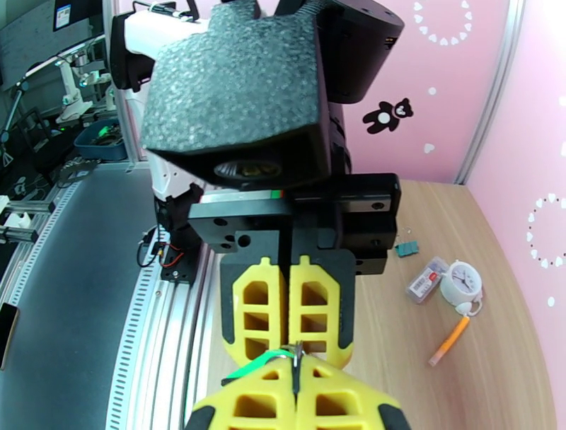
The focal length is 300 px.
Less than 30 in from the camera: is that where the white clock at x=459, y=283 is?
Yes

Work out how much farther the red-and-white tag at x=429, y=277 lies from the camera than the orange pen at x=449, y=340 does.
Roughly 3.7 in

How far off is the spot at pixel x=331, y=340 from whoever took this picture?
Roughly 4.3 in

How much deeper does the spot at pixel x=483, y=329 sit in the image than the spot at pixel x=285, y=413?
Roughly 16.5 in

